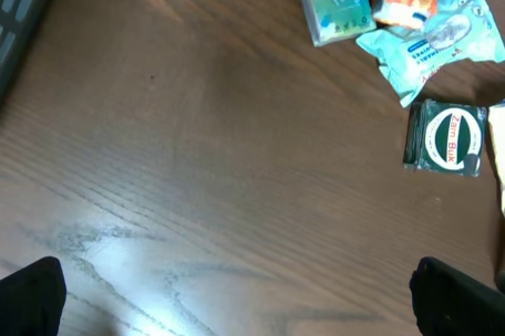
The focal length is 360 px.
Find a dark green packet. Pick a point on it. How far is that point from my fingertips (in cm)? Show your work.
Where the fingertips would meet: pixel (231, 279), depth ≈ 9.5 cm
Dark green packet: pixel (447, 124), depth ≈ 32.2 cm
Ahead = object depth - fingertip depth = 32.2 - 9.5 = 22.7 cm
Right of the fingertips ≈ 19.2 cm
Down from the fingertips ≈ -5.9 cm
Total distance = sqrt(ahead^2 + right^2 + down^2) = sqrt(22.7^2 + 19.2^2 + (-5.9)^2) = 30.3 cm
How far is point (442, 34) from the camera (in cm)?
30.6
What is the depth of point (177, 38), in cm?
31.3
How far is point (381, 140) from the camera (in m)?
0.339
